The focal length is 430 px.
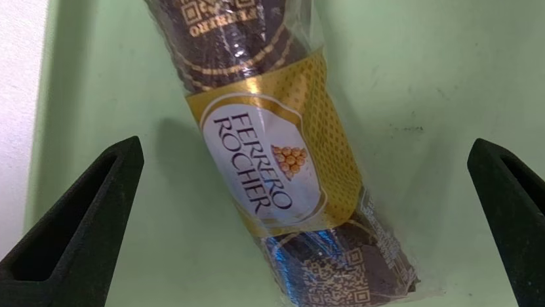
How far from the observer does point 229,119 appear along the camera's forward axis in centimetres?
10.0

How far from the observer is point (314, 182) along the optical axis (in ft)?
0.333

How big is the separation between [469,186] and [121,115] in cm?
11.8

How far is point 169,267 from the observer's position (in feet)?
0.487

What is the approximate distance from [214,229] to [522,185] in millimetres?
93

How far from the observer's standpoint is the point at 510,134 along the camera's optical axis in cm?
14.2

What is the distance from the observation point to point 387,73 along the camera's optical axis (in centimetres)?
13.5

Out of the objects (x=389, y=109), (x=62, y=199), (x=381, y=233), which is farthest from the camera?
(x=389, y=109)

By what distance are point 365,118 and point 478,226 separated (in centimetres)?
5.8

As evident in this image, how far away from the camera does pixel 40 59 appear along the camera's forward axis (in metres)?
0.131

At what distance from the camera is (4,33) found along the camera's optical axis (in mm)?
129

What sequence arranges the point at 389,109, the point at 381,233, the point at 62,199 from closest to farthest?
the point at 62,199
the point at 381,233
the point at 389,109

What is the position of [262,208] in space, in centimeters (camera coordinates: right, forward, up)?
(-0.3, 10.9, -1.4)

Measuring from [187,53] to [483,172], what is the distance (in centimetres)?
8.0

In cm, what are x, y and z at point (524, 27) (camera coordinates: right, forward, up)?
(7.8, 13.4, 3.9)

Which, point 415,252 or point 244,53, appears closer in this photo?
point 244,53

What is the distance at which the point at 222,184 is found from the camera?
0.142m

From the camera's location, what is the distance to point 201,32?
98mm

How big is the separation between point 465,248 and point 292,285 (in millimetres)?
71

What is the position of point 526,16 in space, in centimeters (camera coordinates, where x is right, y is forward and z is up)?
(7.8, 13.3, 4.2)

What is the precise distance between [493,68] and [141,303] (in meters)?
0.144

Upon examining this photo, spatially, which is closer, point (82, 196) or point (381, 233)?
point (82, 196)

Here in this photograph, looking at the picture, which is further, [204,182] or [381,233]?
[204,182]
